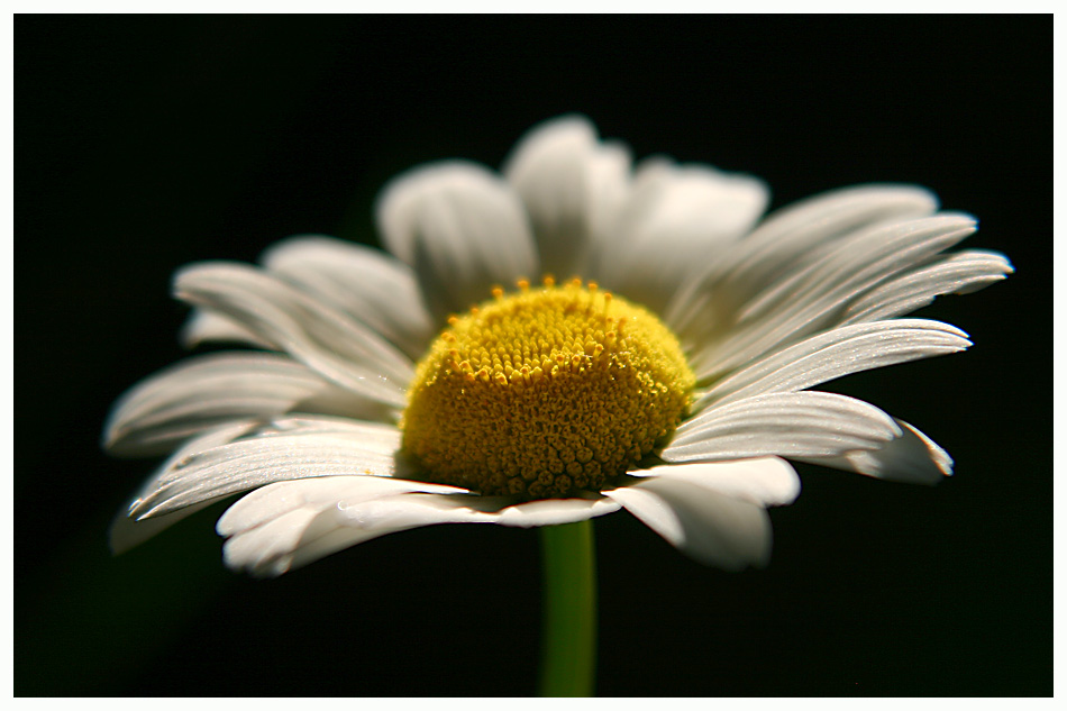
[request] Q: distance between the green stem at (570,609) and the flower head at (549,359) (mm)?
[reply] Estimated: 15 mm.
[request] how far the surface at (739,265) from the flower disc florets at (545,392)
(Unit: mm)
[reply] Just about 20 mm.
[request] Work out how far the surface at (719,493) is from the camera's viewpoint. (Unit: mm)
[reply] Approximately 54 mm.
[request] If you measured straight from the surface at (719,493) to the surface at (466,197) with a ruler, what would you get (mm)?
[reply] It's about 43 mm.
